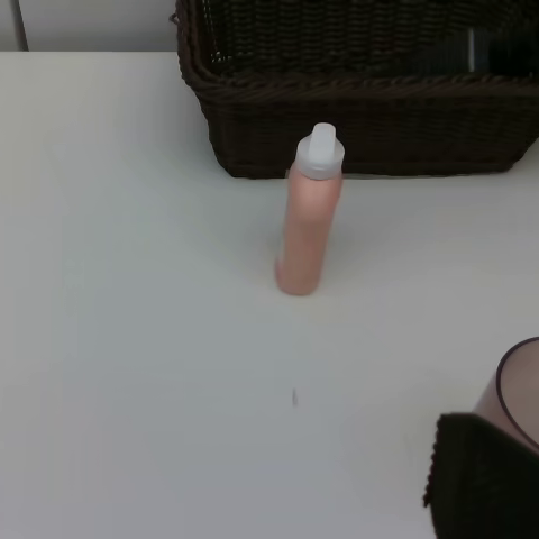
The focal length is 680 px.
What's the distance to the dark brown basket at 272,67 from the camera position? It's roughly 62.3 cm from the lens.
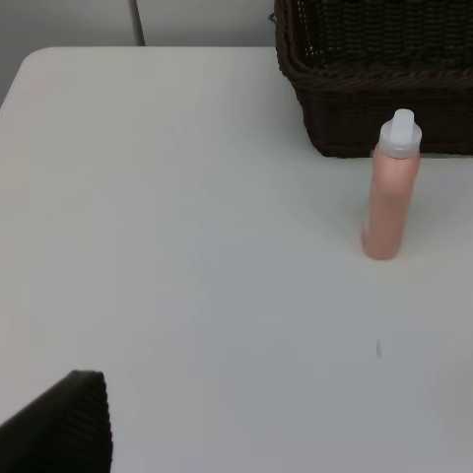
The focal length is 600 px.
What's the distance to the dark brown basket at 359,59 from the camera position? It's roughly 62.3 cm from the lens.
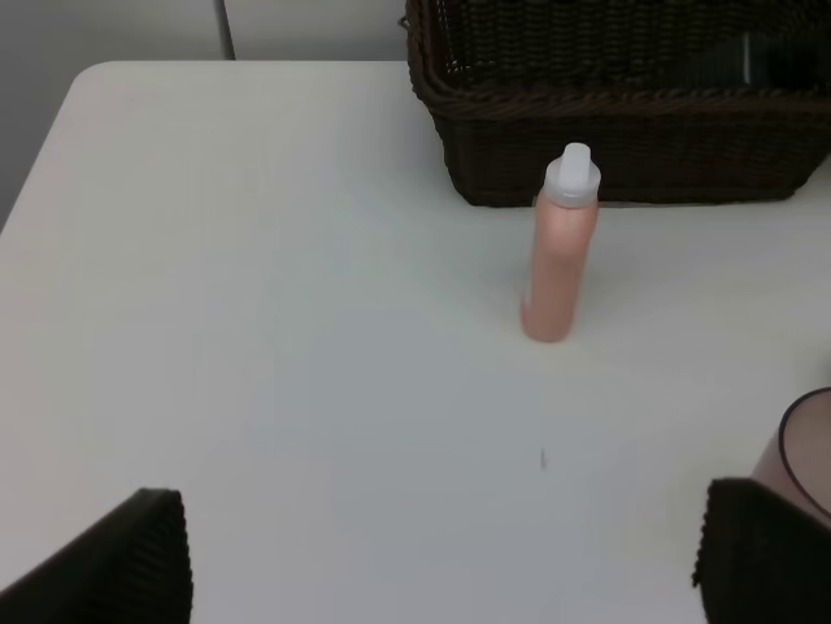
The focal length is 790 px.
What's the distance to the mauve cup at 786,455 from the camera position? It's roughly 31.8 cm from the lens.
